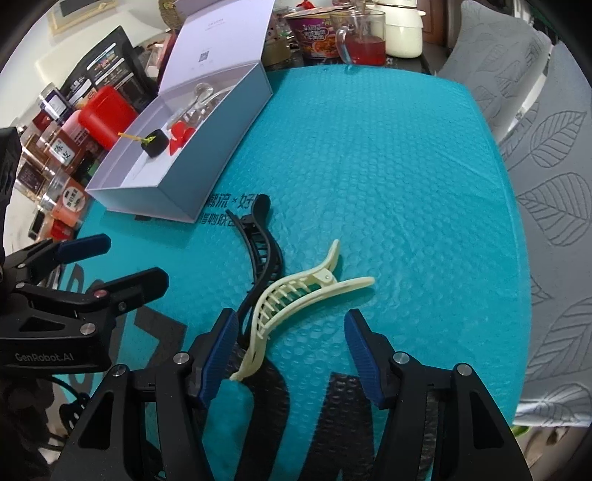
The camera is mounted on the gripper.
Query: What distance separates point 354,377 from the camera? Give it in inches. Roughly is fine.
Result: 5 inches.
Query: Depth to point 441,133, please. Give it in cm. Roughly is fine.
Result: 17 centimetres.
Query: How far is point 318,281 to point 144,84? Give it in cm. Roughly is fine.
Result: 54 centimetres.
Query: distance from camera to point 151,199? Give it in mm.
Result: 179 millimetres.
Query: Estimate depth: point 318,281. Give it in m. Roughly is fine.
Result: 0.13 metres.
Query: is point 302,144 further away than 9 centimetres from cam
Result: Yep.
